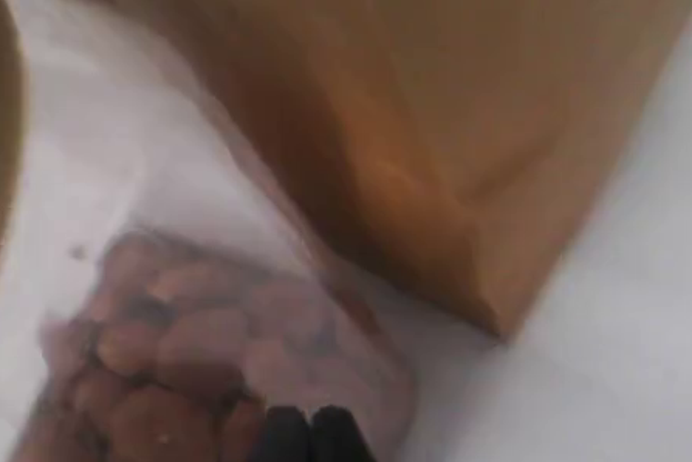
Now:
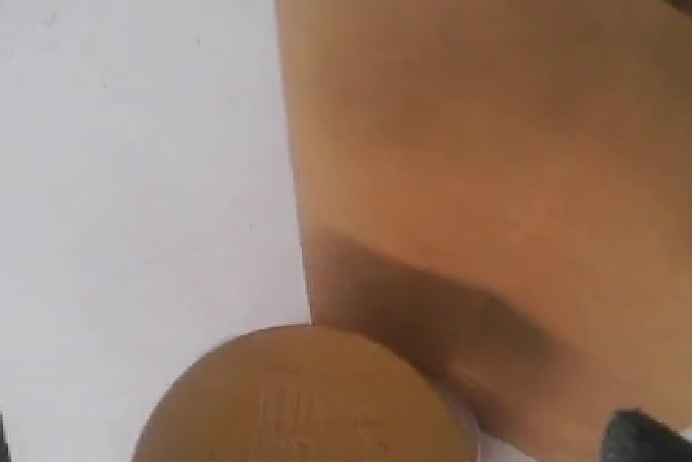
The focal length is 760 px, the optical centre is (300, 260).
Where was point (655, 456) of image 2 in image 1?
on the gripper
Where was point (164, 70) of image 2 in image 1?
out of view
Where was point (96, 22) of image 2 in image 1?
out of view
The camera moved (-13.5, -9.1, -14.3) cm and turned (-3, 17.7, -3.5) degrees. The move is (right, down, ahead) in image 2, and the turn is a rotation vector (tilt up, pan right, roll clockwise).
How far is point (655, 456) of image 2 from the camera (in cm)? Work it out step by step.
In image 1: it moves with the camera, so can't triangulate
Depth by eye ≈ 10.2 cm
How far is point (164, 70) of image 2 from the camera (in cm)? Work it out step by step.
In image 1: out of view, so can't triangulate
Depth by eye ≈ 45.1 cm
